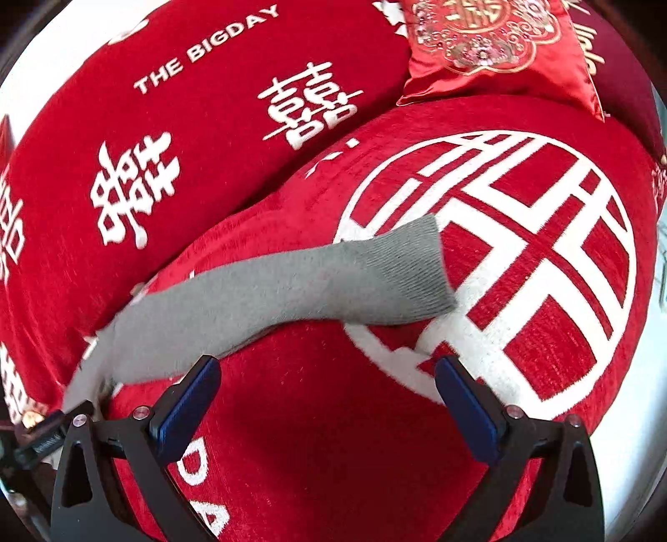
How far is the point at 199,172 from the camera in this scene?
345mm

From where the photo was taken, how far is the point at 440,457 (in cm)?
9.7

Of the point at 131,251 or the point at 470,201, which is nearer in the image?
the point at 470,201

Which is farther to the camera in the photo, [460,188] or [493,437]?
[460,188]

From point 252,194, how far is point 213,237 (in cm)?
10.0

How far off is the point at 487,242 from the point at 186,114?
46.2 centimetres

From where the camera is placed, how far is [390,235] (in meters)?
0.20

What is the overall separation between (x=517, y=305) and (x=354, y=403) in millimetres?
111

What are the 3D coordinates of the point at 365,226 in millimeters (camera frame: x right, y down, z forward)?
(35, -53, 233)

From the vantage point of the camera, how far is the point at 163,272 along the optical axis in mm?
369

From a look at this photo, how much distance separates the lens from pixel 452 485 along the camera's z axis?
85 millimetres

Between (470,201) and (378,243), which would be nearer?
(470,201)

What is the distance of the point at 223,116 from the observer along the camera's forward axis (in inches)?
13.05

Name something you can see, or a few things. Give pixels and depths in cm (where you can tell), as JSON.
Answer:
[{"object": "red cover", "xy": [317, 438], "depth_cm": 12.3}, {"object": "sweater sleeve", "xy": [292, 288], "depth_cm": 20.8}, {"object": "shiny embroidered red pillow", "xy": [492, 46]}]

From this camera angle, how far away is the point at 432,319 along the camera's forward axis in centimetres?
15.5

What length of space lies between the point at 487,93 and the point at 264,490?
0.55m

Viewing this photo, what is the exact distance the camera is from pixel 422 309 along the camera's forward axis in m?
0.16

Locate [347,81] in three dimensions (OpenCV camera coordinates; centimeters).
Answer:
(3.6, -36.9, 35.8)
